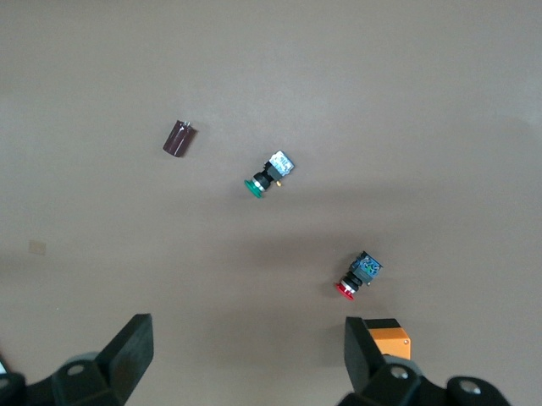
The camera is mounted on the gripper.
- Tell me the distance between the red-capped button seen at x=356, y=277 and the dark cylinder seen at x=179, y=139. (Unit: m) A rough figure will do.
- 0.36 metres
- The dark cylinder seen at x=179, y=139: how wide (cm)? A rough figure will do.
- 3 centimetres
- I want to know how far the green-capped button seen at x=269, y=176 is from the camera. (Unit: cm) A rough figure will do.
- 51 centimetres
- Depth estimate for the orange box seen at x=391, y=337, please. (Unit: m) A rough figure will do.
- 0.52 metres
